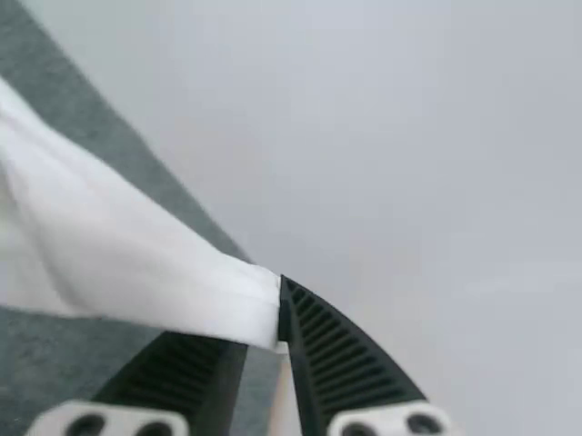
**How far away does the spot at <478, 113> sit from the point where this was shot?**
Around 38.5cm.

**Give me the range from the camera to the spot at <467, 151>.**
Around 41.7cm.

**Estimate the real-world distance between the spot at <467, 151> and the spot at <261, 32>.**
Around 23.3cm.

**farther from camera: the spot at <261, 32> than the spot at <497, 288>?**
Nope.

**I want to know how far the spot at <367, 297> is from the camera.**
Around 60.3cm.

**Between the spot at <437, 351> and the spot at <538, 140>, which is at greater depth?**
The spot at <437, 351>.

